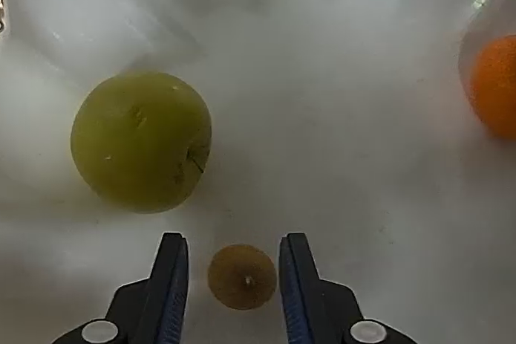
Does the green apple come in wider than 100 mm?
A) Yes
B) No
B
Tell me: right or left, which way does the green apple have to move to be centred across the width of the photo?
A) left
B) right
B
